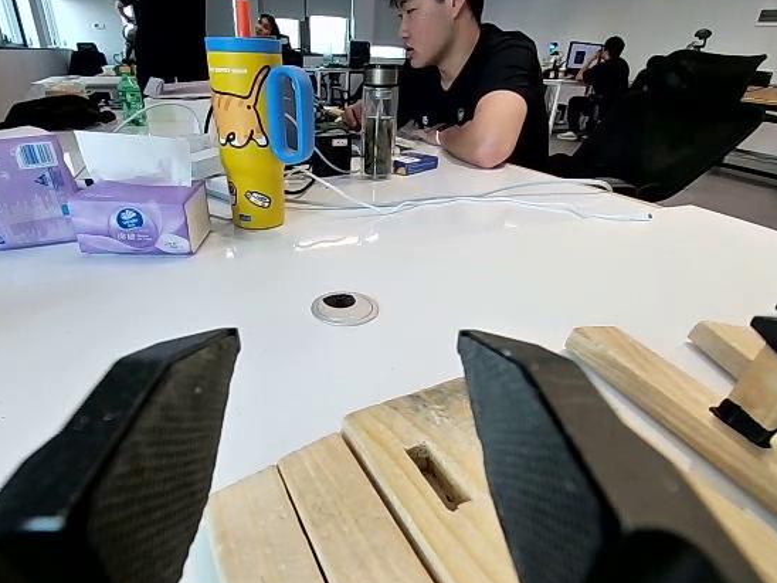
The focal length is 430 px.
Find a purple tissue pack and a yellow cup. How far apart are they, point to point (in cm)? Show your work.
Purple tissue pack: pixel (118, 217), depth ≈ 44.4 cm
Yellow cup: pixel (247, 75), depth ≈ 45.8 cm
Difference in the image plane ≈ 20.2 cm
Depth difference = 45.8 - 44.4 = 1.4 cm
Straight-line distance = √(difference in the image plane² + depth difference²) = √(20.2² + 1.4²) = 20.2 cm
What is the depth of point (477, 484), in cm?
18.9
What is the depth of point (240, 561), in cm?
16.2
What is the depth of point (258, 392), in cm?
27.3
